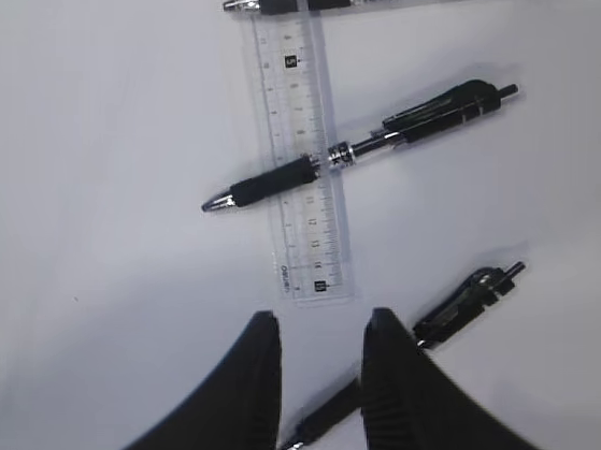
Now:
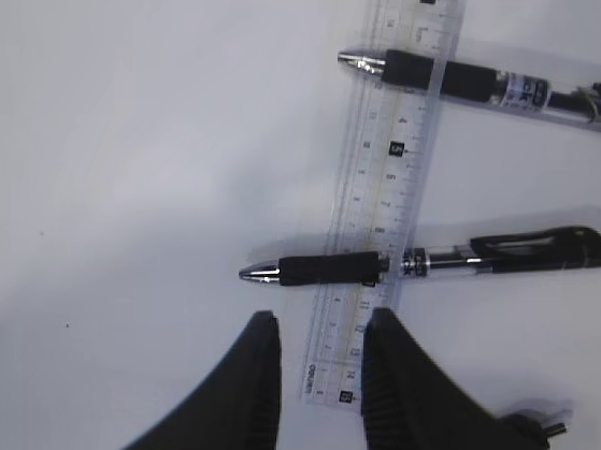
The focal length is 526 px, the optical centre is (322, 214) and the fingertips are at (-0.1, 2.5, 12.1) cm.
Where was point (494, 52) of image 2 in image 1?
out of view
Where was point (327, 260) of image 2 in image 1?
[268, 175]
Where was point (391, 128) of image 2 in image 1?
[281, 46]
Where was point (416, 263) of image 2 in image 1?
[341, 153]
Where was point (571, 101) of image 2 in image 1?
out of view
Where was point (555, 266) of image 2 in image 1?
[457, 122]
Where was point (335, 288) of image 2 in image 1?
[281, 194]
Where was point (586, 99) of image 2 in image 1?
out of view
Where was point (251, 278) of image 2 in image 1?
[212, 208]
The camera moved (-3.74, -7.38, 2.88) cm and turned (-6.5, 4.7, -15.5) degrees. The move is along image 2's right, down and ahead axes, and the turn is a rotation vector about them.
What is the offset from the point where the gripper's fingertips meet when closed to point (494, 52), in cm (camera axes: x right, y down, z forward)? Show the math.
Same point in image 1: out of view, so can't triangulate
Depth by eye ≈ 18.9 cm
Right of the camera = (x − centre x) × depth / focal length = (494 − 322) × 18.9 / 526 = 6.2 cm
Down from the camera = (y − centre y) × depth / focal length = (52 − 214) × 18.9 / 526 = -5.8 cm
From the fingertips = (right, down, depth) − fingertips = (6.2, -5.8, 18.9) − (-0.1, 2.5, 12.1) = (6.3, -8.3, 6.8) cm
Would the fingertips close on that exact spot? no
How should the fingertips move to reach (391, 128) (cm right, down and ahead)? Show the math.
Same point in image 1: (281, 46)
Lens distortion: small
Corrected for the turn = (281, 46) rotated by (6.5, -4.7, 15.5) degrees = (292, -34)
Parallax in y = -34 − 128 = -162 px
Pixels from centre = -34 − 214 = -248 px
Depth = (focal length × move down − pixels from centre × move ahead) / parallax = (526 × (-7.38) − (-248) × 2.88) / (-162) = (-3881.88 − (-714.24)) / (-162) = -3167.64 / (-162) = 19.6 cm
Right of the camera = (x − centre x) × depth / focal length = (391 − 322) × 19.6 / 526 = 2.6 cm
Down from the camera = (y − centre y) × depth / focal length = (128 − 214) × 19.6 / 526 = -3.2 cm
From the fingertips = (right, down, depth) − fingertips = (2.6, -3.2, 19.6) − (-0.1, 2.5, 12.1) = (2.7, -5.7, 7.5) cm
Would the fingertips close on that exact spot? no
